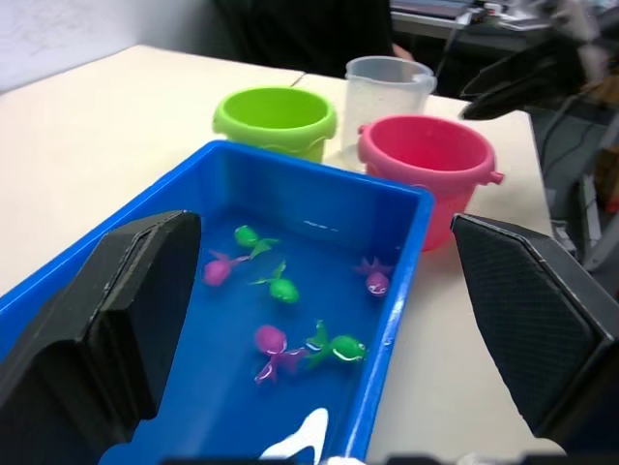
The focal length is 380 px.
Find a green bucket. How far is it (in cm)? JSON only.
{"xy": [284, 120], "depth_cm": 41.6}
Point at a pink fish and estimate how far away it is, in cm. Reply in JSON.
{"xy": [272, 343], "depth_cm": 24.6}
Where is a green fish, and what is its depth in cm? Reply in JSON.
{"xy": [344, 348], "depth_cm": 24.5}
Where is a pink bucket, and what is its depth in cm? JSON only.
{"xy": [432, 154], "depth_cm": 36.4}
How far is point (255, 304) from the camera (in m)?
0.28
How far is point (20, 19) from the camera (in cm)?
60.4
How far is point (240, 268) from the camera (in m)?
0.30
